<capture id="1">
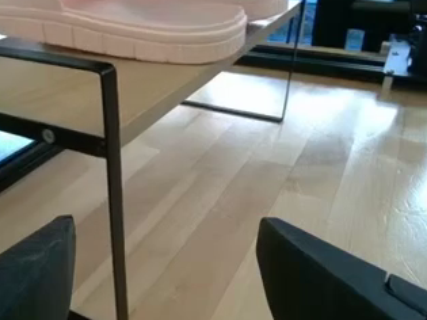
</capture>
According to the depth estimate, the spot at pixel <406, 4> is 92 centimetres from the camera.
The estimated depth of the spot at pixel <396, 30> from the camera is 94 centimetres.
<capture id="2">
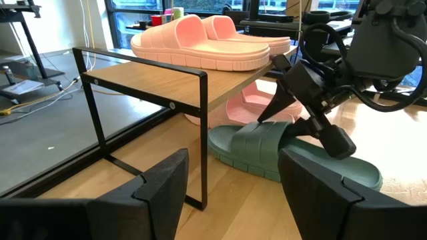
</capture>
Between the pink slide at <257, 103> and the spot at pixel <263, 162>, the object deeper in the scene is the pink slide at <257, 103>.
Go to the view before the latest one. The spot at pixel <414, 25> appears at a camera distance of 69 centimetres.
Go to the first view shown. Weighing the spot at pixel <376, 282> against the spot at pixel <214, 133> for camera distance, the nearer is the spot at pixel <376, 282>.
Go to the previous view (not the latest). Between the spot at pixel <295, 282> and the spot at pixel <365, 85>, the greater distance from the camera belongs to the spot at pixel <365, 85>.
